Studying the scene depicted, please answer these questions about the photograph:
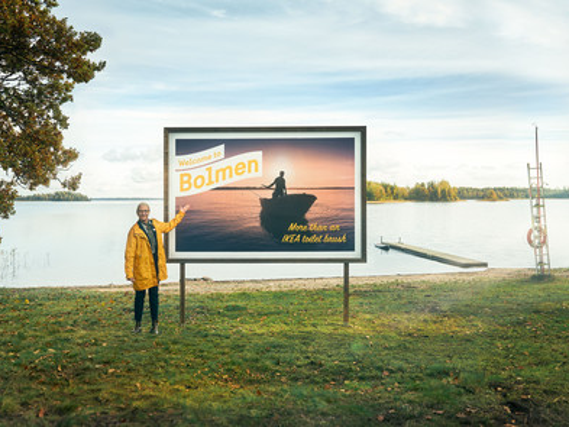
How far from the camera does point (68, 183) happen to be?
1408 centimetres

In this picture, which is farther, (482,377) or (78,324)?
(78,324)

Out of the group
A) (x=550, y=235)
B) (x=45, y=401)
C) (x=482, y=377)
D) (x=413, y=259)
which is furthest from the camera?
(x=550, y=235)

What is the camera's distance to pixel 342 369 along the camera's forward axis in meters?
6.64

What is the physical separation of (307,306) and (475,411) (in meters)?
6.03

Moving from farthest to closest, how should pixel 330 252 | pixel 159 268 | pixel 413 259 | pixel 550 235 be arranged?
pixel 550 235, pixel 413 259, pixel 330 252, pixel 159 268

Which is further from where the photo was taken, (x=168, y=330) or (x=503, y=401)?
(x=168, y=330)

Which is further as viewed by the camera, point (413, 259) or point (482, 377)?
point (413, 259)

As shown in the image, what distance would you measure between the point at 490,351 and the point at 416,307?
352cm

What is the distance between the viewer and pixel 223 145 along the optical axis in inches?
370

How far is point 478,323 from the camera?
9.54 meters

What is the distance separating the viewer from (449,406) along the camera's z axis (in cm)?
556

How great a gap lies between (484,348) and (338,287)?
767cm

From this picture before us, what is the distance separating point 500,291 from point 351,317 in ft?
17.2

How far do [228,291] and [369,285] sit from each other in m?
3.84

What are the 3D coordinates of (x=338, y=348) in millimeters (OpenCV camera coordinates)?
(710, 1815, 7637)

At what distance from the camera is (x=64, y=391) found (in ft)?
18.2

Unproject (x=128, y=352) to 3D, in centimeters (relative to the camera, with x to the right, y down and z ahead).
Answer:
(-202, 179, 712)

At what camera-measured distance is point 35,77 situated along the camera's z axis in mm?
12812

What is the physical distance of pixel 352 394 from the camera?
5812 mm

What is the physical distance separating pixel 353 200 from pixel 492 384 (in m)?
4.10

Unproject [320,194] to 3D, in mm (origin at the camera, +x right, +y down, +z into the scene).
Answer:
(596, -316, 9544)

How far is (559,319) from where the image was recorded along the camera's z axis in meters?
9.82
